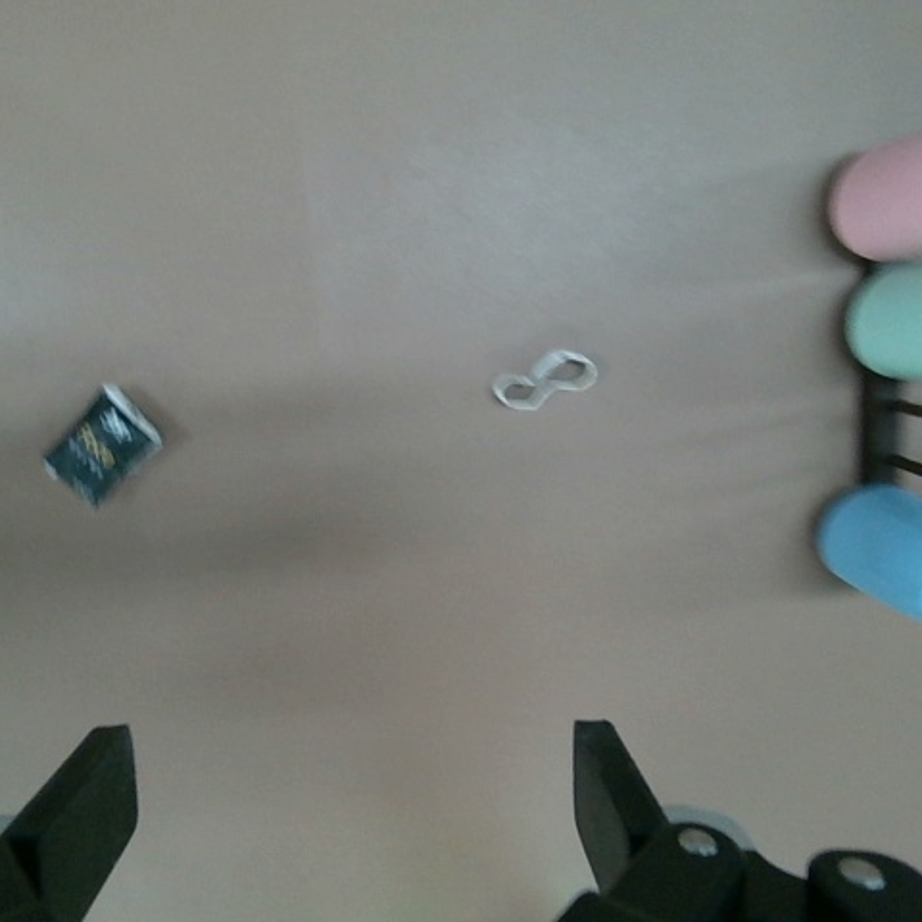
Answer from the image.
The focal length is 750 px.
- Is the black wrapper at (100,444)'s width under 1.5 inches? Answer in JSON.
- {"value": false}
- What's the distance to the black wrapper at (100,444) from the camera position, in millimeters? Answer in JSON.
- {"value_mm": 527}
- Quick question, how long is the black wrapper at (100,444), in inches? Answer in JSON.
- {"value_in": 3.0}
